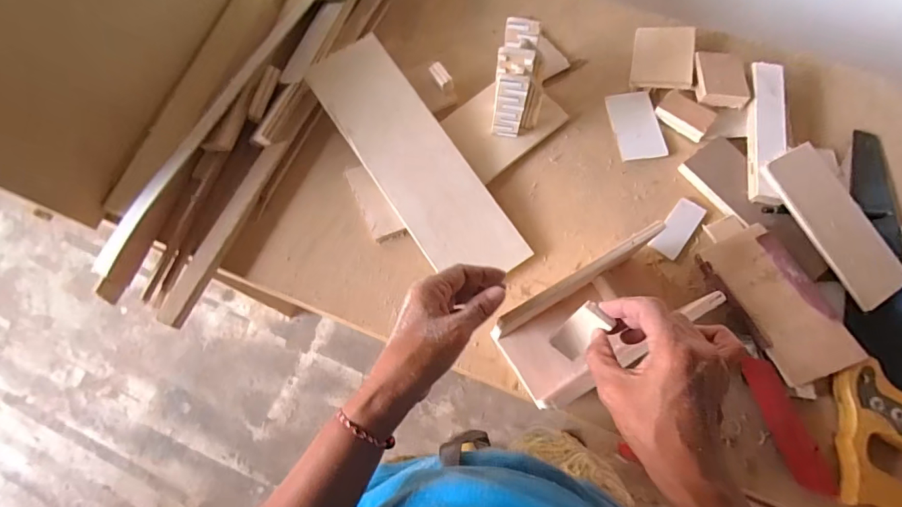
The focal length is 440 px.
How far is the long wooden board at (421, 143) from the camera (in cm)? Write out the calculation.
Edge pixels: (344, 48), (507, 270)
Real size ≈ 31.6 cm
Size in the image = √((507 − 344)² + (270 − 48)²) = 275 px
Distance = focal length × real size ÷ size in the image = 440 × 31.6 ÷ 275 = 50.6 cm
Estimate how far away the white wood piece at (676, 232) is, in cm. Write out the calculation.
Edge pixels: (695, 202), (660, 254)
Real size ≈ 6.9 cm
Size in the image = √((695 − 660)² + (254 − 202)²) = 63 px
Distance = focal length × real size ÷ size in the image = 440 × 6.9 ÷ 63 = 48.2 cm
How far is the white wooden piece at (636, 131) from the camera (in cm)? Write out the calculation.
Edge pixels: (625, 93), (646, 159)
Real size ≈ 8.4 cm
Size in the image = √((646 − 625)² + (159 − 93)²) = 69 px
Distance = focal length × real size ÷ size in the image = 440 × 8.4 ÷ 69 = 53.6 cm
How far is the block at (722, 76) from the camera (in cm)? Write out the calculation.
Edge pixels: (722, 52), (722, 107)
Real size ≈ 6.5 cm
Size in the image = 107 − 52 = 55 px
Distance = focal length × real size ÷ size in the image = 440 × 6.5 ÷ 55 = 52.0 cm
